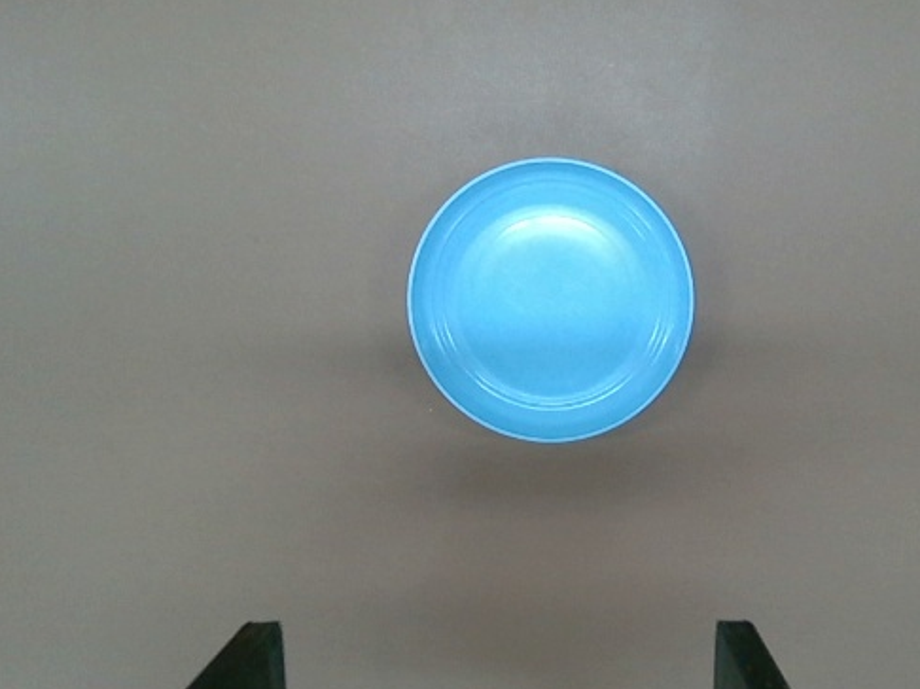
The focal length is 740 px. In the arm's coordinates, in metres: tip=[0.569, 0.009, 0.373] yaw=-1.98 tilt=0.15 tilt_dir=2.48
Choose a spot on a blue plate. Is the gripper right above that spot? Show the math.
Blue plate: at (549, 300)
Going straight down, the gripper lands at: (552, 324)
Offset right in the image ≈ -0.001 m
Offset up in the image ≈ 0.017 m
Image right, in the arm's axes = (cos(yaw), sin(yaw)) = (cos(-1.98), sin(-1.98)) = (-0.398, -0.917)
Image up, in the arm's axes = (-sin(yaw), cos(yaw)) = (0.917, -0.398)
Move = offset right × image right + offset up × image up = -0.001 × (-0.398, -0.917) + 0.017 × (0.917, -0.398) = (0.016, -0.006) m
New position = tip + move = (0.569, 0.009) + (0.016, -0.006) = (0.585, 0.003) m
Distance to move = √(0.016² + (-0.006)²) = 0.017 m
Lined up (within 0.02 m)? 0.017 < 0.02, so yes
